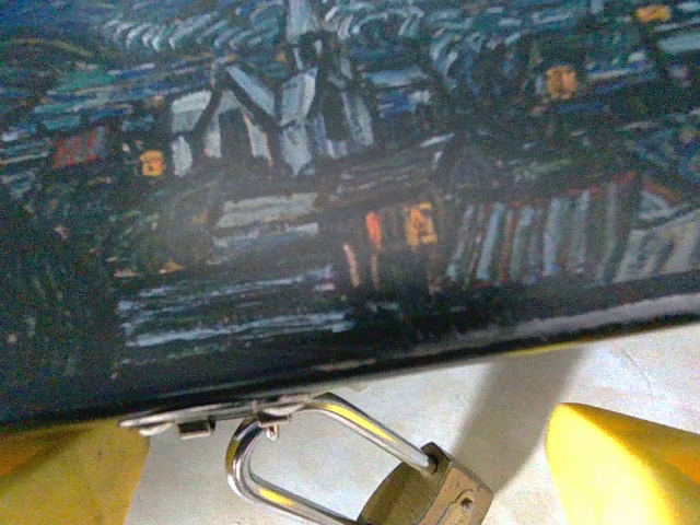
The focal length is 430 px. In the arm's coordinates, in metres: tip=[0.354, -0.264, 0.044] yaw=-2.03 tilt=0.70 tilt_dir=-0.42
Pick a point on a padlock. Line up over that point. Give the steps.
Padlock: pixel (409, 494)
Going straight down, the gripper lands at: (349, 411)
Gap right in the picture ≈ 0.016 m
Gap up in the picture ≈ -0.018 m
Picture right, in the arm's axes = (cos(yaw), sin(yaw)) = (cos(-2.03), sin(-2.03)) = (-0.443, -0.896)
Picture up, in the arm's axes = (-sin(yaw), cos(yaw)) = (0.896, -0.443)
Move = gap right × picture right + gap up × picture up = 0.016 × (-0.443, -0.896) + (-0.018) × (0.896, -0.443) = (-0.023, -0.006) m
Target = tip + move = (0.354, -0.264) + (-0.023, -0.006) = (0.331, -0.270) m
Length of the move = √((-0.023)² + (-0.006)²) = 0.024 m
Lined up already (within 0.02 m)? 0.024 ≥ 0.02, so no
